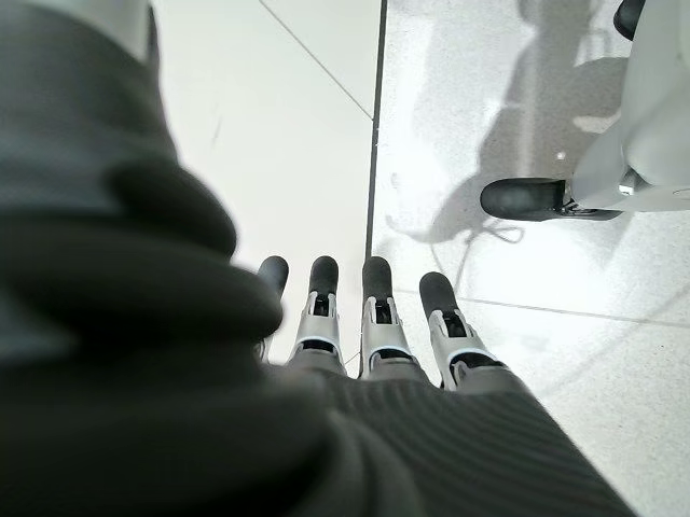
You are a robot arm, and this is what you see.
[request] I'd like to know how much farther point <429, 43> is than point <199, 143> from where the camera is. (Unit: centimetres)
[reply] around 30 cm
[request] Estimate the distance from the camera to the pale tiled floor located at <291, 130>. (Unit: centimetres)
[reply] around 35 cm
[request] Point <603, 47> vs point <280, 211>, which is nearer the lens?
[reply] point <280, 211>
